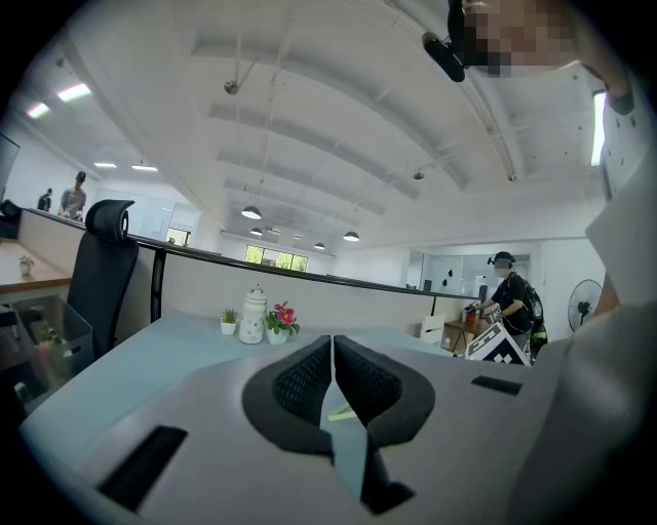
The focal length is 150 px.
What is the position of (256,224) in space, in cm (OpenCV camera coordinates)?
(-289.7, -142.4, 570.7)

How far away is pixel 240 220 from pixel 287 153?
3531mm

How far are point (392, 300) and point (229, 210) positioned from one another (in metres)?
6.46

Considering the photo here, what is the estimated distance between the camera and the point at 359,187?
421.1 cm

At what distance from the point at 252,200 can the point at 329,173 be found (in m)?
3.12

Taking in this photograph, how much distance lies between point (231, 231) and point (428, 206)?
6.88m

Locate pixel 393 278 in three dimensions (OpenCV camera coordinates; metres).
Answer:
(2.053, 0.593, 4.711)

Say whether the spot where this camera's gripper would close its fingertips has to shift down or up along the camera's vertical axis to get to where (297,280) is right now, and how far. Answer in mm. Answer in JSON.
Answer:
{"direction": "down", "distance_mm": 41}

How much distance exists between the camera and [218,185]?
3.84 m

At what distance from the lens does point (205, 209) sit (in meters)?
3.67

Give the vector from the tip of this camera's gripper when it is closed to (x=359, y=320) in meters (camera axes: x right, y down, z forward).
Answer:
(0.164, 0.290, 0.721)

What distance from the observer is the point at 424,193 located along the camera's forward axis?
376.9 cm

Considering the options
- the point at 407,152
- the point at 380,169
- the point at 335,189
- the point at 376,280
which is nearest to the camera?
the point at 407,152

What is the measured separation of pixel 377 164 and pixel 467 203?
8.235 feet

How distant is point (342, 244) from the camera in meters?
7.02

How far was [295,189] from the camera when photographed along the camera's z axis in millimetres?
4518

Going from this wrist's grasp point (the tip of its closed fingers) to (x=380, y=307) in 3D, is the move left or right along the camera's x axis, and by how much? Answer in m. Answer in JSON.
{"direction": "right", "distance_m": 0.304}

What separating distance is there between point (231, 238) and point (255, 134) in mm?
3817

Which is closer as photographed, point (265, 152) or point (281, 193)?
point (265, 152)

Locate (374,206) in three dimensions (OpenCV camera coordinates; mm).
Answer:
(1539, -1840, 5053)

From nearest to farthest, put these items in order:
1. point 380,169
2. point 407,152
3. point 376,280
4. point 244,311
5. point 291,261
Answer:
point 244,311 < point 407,152 < point 380,169 < point 376,280 < point 291,261

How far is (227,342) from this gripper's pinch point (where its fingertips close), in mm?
491

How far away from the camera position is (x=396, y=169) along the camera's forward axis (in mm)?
3269

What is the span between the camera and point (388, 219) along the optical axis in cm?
527.3

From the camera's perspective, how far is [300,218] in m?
6.19

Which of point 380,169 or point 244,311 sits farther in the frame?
point 380,169
